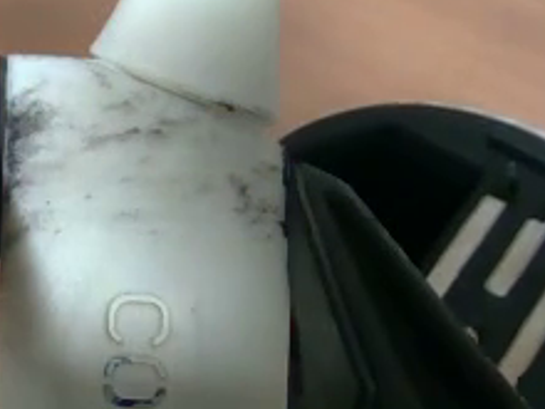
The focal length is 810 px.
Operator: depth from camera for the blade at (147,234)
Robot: Its depth is about 11.7 cm.
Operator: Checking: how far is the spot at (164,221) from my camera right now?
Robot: About 11.8 cm.
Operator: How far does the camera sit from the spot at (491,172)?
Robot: The spot at (491,172) sits about 29.4 cm away.
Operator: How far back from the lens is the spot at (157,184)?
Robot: 11.8 cm from the camera.
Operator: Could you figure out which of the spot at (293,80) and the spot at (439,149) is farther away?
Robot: The spot at (293,80) is further away.
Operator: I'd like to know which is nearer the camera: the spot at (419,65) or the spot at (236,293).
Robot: The spot at (236,293) is nearer the lens.
